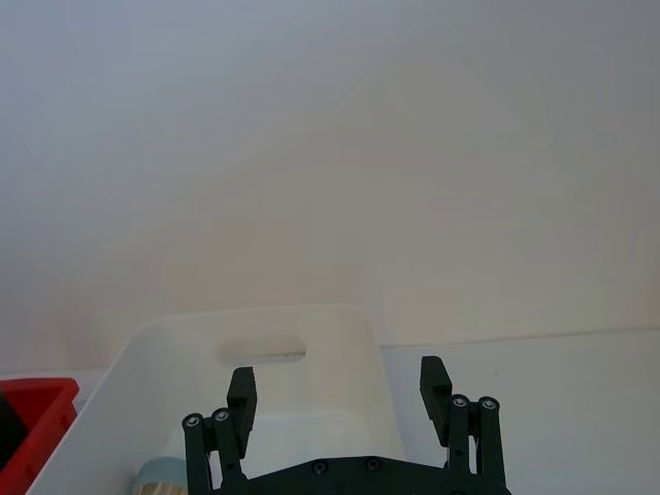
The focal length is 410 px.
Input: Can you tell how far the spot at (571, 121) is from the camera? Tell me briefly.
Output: About 13.8 in from the camera.
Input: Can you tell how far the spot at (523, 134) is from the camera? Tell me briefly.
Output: About 14.0 in from the camera.
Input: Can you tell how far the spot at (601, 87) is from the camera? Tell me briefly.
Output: About 13.3 in from the camera.
